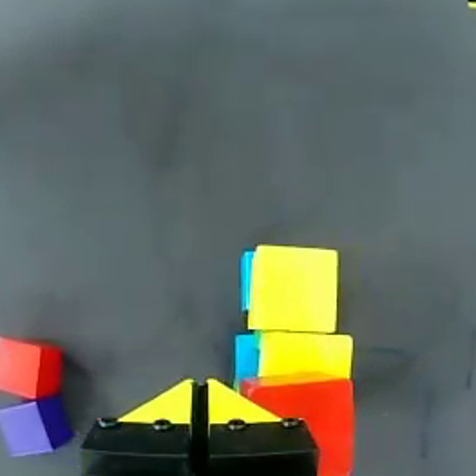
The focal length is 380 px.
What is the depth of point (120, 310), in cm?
22.1
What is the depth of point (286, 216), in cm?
23.2
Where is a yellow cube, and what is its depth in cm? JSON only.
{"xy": [294, 277], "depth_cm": 13.4}
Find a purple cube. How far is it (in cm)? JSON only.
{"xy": [35, 426], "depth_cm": 17.6}
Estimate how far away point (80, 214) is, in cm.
23.7
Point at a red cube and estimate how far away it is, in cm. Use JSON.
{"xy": [28, 368], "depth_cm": 18.4}
